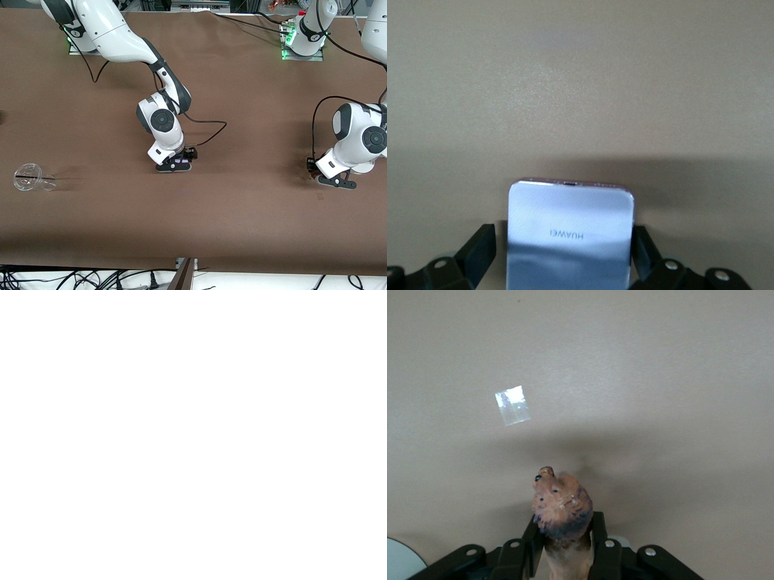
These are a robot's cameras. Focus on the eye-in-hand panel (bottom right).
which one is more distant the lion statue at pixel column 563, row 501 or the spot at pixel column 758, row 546 That's the spot at pixel column 758, row 546.
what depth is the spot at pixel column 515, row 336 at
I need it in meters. 0.196 meters, roughly.
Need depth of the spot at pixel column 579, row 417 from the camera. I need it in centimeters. That's 20.5 centimeters.
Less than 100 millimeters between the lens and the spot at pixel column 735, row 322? no
